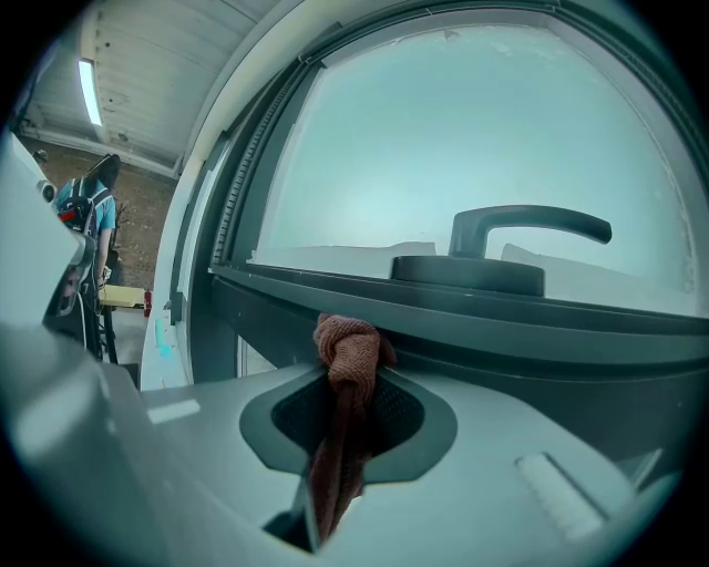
the reddish-brown cloth @ column 346, row 346 camera depth: 8.8 centimeters
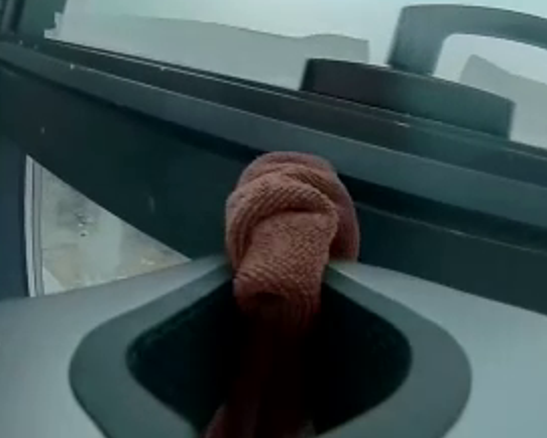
the surface at column 257, row 253 camera depth: 9.4 centimeters
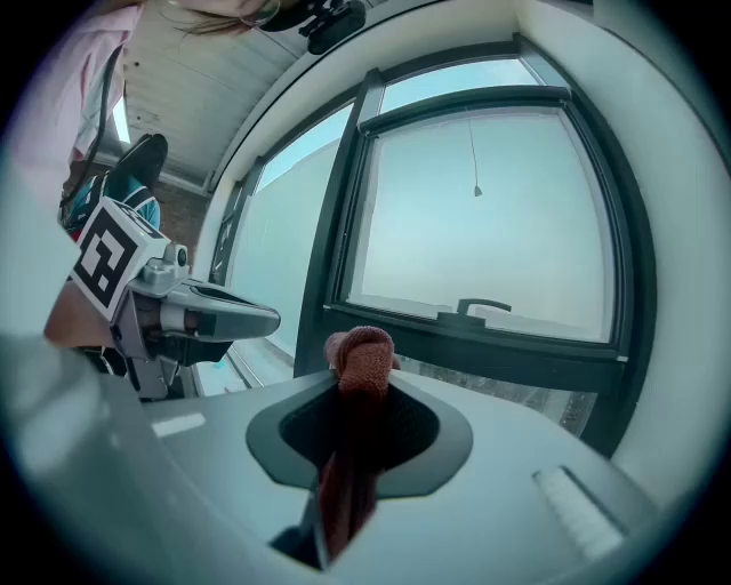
the surface at column 308, row 137 camera depth: 108.7 centimeters
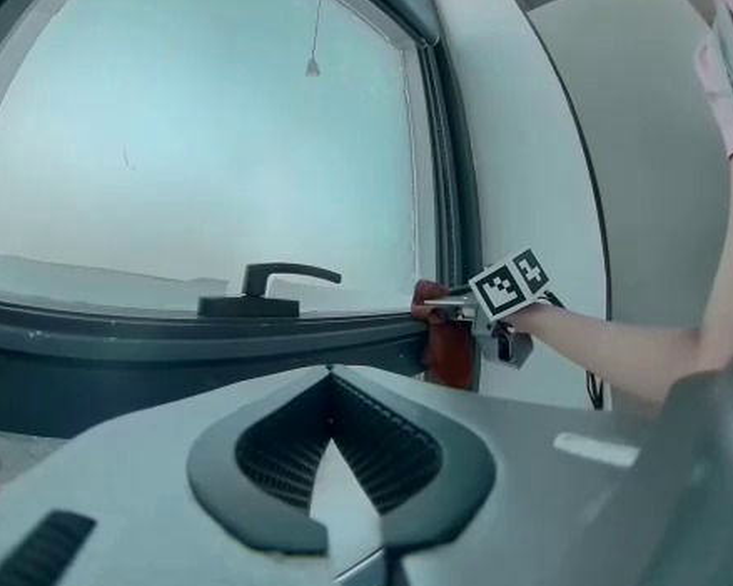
the white wall @ column 518, row 159 camera depth: 50.5 centimeters
